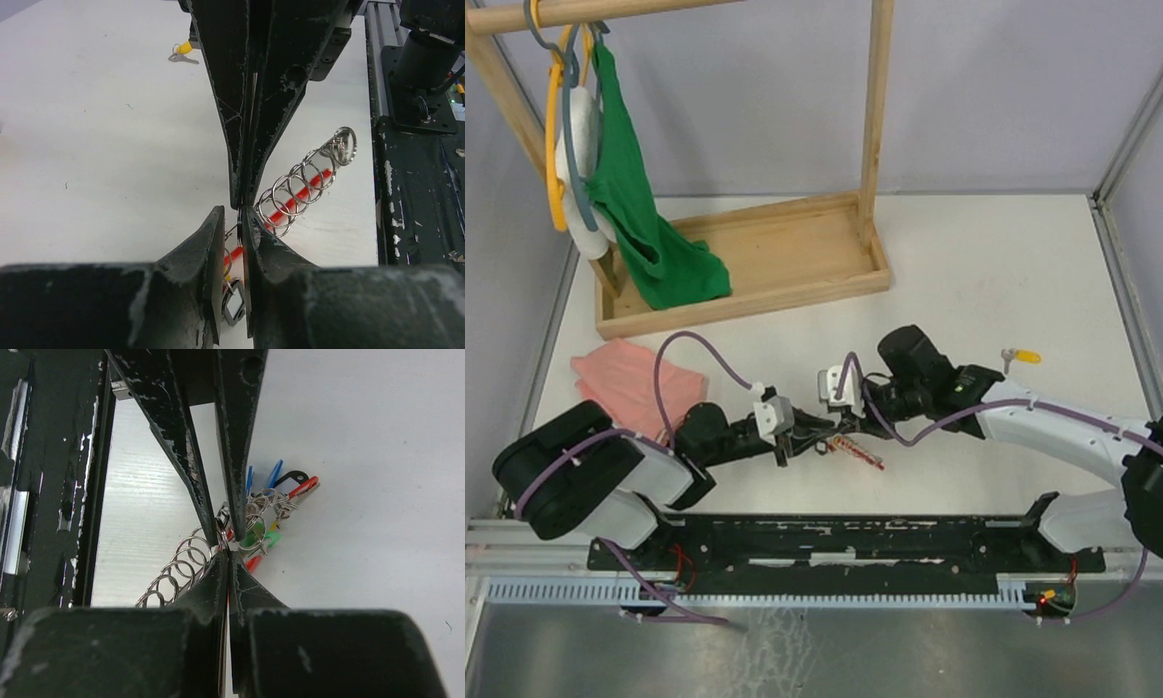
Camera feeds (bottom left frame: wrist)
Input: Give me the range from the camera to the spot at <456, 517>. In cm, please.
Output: 25.4 centimetres
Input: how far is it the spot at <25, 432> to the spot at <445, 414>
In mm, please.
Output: 380 millimetres
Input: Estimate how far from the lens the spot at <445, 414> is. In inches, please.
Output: 10.4 inches
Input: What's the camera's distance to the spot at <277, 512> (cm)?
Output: 24.1 centimetres
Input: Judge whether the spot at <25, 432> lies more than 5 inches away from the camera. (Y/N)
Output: Y
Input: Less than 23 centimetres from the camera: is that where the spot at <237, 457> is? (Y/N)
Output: Y
